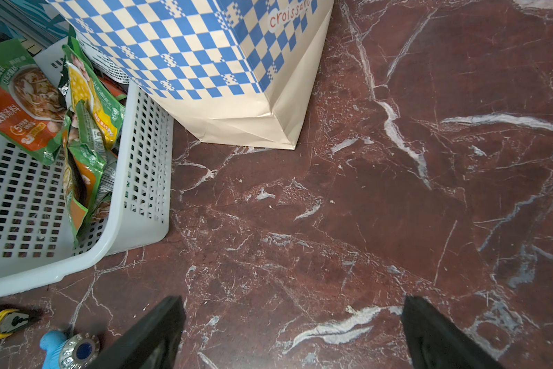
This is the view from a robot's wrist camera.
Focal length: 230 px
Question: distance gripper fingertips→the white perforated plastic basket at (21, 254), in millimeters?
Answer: approximately 445 millimeters

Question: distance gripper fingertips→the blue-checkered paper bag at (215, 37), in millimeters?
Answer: approximately 172 millimeters

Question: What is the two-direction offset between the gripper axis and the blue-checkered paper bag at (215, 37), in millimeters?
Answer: 57 millimeters left, 95 millimeters up

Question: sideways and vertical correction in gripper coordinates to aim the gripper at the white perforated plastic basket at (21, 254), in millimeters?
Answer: 379 millimeters left, 149 millimeters down

